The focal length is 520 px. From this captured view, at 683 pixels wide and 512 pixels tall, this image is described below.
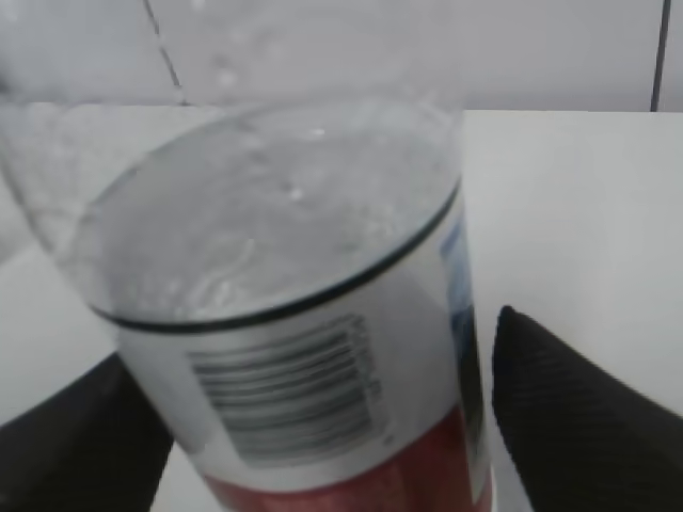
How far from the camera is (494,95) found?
38.5 centimetres

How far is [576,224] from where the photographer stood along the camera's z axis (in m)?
0.256

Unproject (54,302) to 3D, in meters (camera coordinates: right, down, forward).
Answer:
(-0.162, 0.037, 0.296)

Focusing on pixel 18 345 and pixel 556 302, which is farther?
pixel 18 345

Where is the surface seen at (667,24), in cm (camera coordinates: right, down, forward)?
(19.2, -12.6, 31.3)

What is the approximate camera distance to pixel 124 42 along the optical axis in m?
0.505

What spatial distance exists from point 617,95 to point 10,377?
1.274 feet

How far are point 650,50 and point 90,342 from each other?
362 mm

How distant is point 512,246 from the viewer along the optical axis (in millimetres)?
252

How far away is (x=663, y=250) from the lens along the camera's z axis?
23.1 centimetres

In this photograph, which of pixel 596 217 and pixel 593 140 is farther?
pixel 593 140

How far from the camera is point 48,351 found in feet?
0.861

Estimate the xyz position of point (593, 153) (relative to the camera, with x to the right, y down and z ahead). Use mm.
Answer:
(144, -48, 303)

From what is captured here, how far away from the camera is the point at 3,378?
0.253 metres

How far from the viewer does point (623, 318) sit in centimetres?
20.6

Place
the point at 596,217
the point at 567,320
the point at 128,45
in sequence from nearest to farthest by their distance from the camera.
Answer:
the point at 567,320 < the point at 596,217 < the point at 128,45

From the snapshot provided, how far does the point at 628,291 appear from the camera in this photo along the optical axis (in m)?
0.216

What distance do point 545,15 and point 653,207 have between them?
155 millimetres

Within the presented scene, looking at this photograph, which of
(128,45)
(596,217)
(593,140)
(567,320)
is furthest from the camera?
(128,45)

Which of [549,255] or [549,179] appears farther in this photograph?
[549,179]

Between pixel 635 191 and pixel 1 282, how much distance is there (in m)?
0.366

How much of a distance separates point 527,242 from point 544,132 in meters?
0.110

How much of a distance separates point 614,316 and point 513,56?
22.0cm
